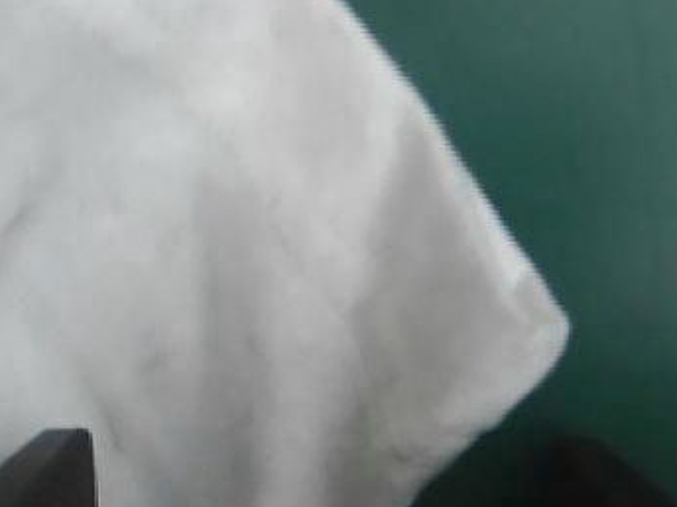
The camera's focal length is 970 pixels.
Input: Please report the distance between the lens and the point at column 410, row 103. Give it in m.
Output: 0.12 m
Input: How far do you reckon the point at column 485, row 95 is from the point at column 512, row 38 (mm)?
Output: 8 mm
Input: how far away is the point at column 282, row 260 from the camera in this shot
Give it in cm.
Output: 13 cm
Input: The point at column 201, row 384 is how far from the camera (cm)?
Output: 13 cm
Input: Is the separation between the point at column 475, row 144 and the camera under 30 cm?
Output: Yep
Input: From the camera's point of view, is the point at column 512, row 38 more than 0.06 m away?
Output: Yep
